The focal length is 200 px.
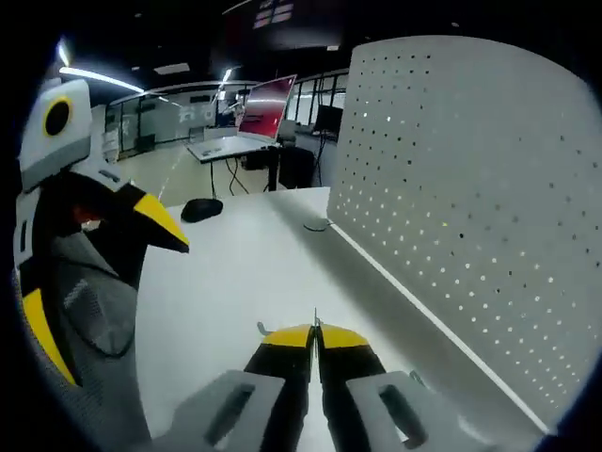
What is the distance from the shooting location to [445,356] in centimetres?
17.5

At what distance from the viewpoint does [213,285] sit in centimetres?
24.6

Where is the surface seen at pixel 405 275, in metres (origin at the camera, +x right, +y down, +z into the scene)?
(0.138, 0.065, 0.267)

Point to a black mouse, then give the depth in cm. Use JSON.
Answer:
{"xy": [202, 209], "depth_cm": 38.1}

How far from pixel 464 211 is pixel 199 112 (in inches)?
235.05

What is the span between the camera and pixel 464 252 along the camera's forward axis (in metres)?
0.181

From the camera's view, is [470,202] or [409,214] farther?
[409,214]

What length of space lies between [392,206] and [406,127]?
11.5 cm

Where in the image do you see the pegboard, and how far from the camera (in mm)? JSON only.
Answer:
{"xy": [470, 188], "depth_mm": 163}

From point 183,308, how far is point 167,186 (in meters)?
3.264

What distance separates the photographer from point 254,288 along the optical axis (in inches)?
10.09

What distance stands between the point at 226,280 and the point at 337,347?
227 millimetres

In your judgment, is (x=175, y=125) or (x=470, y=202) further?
(x=175, y=125)

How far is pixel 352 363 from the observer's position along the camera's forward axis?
2.52 inches

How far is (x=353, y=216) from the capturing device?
355 mm

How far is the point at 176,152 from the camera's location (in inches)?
169.55

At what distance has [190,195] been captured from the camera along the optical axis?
2.308 meters

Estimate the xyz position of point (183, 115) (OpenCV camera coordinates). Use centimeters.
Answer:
(-347.0, -311.6, 385.1)

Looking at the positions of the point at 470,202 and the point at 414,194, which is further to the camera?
the point at 414,194
